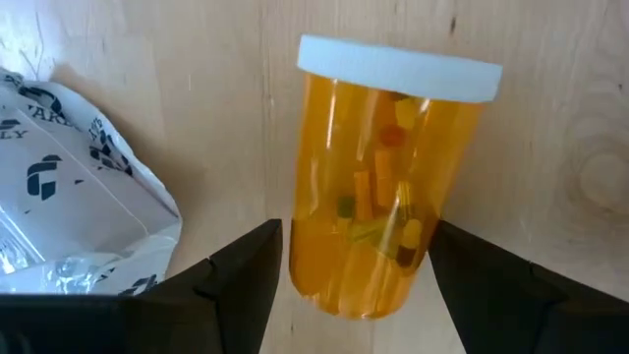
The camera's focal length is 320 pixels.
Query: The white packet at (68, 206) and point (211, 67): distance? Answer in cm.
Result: About 6.7 centimetres.
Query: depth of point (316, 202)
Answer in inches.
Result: About 3.3 inches.
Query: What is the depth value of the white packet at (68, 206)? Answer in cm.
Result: It's roughly 10.5 centimetres from the lens.
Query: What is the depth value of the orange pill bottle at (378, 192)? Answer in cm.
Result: Around 7.8 centimetres.
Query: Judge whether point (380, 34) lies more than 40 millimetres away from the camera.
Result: Yes
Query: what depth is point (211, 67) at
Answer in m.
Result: Maybe 0.113 metres.
